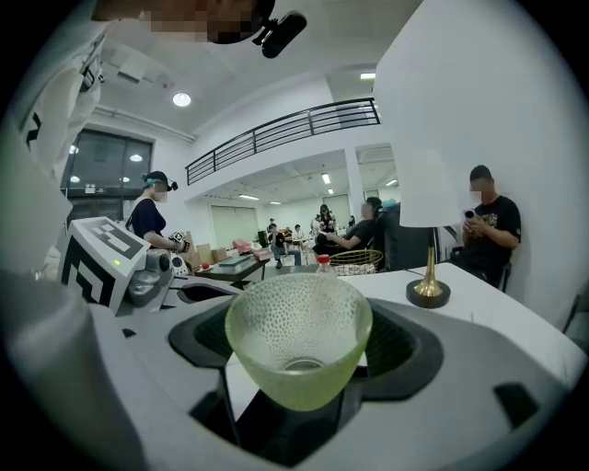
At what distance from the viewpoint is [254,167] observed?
3.163m

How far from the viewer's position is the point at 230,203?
594.5cm

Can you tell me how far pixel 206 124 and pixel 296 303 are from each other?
6.183 meters

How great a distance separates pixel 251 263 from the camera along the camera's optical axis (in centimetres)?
135.9

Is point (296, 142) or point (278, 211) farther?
point (278, 211)

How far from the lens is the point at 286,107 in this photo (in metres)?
2.922

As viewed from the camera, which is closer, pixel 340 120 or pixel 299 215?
pixel 340 120

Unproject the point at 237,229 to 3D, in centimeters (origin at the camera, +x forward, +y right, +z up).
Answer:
(643.6, -296.5, 11.6)

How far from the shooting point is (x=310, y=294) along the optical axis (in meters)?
0.105

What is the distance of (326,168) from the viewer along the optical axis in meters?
3.797

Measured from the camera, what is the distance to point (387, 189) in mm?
6245

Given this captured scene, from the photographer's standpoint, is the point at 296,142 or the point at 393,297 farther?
the point at 296,142

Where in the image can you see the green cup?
[297,350]

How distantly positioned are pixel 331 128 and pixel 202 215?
5.279 meters

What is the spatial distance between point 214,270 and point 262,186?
413.2cm

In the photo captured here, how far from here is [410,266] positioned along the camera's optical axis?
101.5 centimetres

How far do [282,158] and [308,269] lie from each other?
2.526 m

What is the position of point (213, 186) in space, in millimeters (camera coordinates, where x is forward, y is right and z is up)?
(3639, -2511, 1348)
